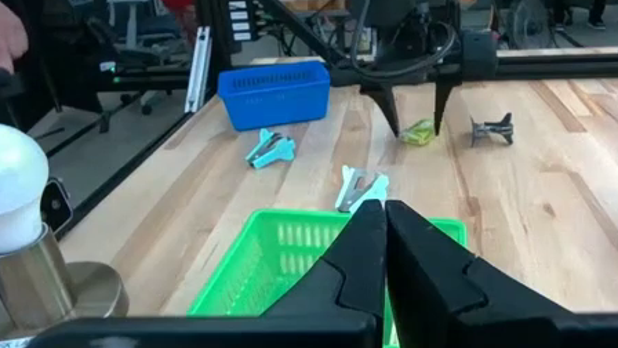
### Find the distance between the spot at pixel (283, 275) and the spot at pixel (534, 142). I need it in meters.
0.343

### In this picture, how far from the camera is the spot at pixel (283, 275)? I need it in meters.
0.357

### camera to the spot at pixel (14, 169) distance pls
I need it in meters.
0.270

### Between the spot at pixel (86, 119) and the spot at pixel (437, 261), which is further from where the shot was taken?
spot at pixel (86, 119)

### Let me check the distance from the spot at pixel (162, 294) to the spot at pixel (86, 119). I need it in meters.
3.277

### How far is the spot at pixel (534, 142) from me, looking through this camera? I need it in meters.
0.505

